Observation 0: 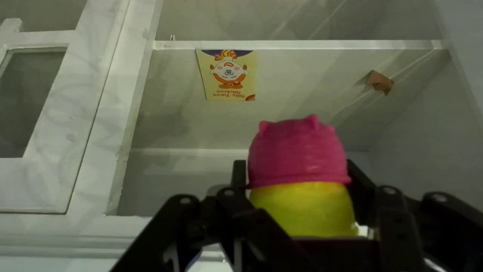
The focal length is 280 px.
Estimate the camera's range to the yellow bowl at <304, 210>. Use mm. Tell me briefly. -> I'd estimate 135 millimeters.
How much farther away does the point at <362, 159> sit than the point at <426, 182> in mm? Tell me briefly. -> Just about 265 millimeters.
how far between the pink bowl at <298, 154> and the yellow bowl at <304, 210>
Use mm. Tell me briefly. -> I'd say 28 millimeters.
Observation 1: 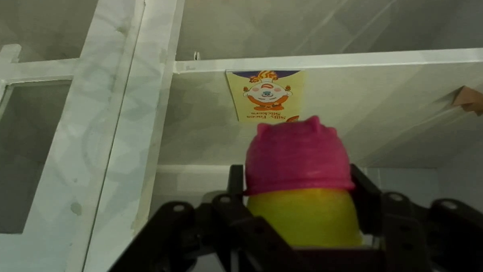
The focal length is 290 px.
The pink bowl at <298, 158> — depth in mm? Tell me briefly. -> It's 140 millimeters away.
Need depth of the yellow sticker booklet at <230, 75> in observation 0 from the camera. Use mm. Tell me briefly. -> It's about 519 millimeters away.
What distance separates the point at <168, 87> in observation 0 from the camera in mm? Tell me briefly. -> 555 millimeters from the camera.
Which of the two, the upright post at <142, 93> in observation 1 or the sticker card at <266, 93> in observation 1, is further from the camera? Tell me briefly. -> The sticker card is deeper.
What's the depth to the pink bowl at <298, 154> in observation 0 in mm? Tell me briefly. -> Close to 145 millimeters.
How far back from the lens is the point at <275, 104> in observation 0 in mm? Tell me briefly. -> 603 millimeters.
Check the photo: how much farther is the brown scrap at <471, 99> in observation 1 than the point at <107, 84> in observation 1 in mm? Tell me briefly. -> 53 millimeters more distance.
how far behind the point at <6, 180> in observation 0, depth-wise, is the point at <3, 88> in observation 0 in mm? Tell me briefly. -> It's 90 millimeters farther away.
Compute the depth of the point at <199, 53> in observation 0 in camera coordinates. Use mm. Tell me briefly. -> I'd say 470 millimeters.
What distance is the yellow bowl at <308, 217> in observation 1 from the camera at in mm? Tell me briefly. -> Roughly 127 millimeters.
